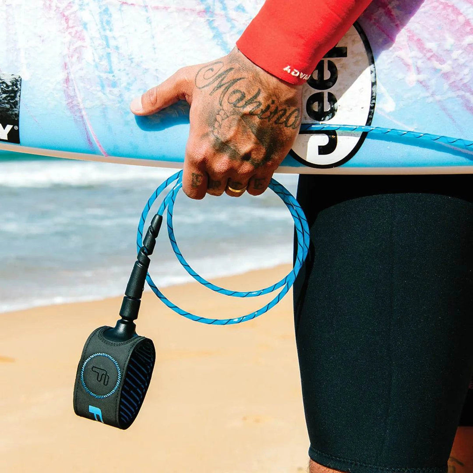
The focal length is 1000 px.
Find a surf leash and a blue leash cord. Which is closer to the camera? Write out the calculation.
Surf leash: pixel (134, 352), depth ≈ 104.3 cm
Blue leash cord: pixel (268, 290), depth ≈ 115.4 cm
Depths: 104.3 < 115.4
Answer: surf leash
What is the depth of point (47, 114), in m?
1.198
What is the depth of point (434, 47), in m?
1.024
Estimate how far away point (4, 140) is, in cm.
123.1
